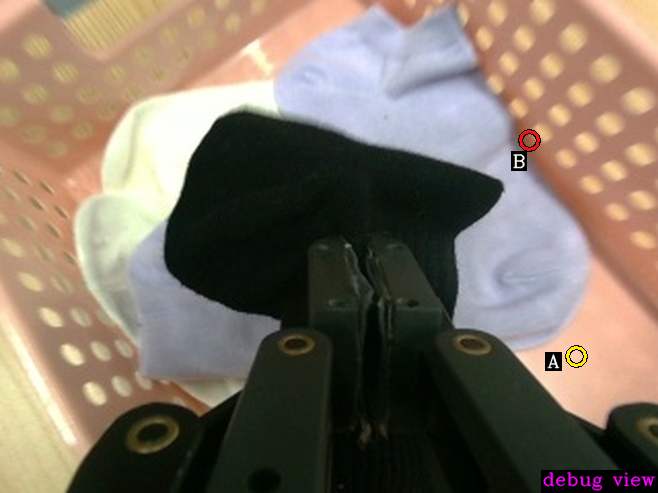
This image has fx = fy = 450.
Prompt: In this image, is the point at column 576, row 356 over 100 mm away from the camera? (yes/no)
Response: Yes

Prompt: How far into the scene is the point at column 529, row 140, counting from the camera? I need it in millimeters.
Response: 203 mm or so.

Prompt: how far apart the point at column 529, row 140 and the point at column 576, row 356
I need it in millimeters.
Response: That's roughly 98 mm.

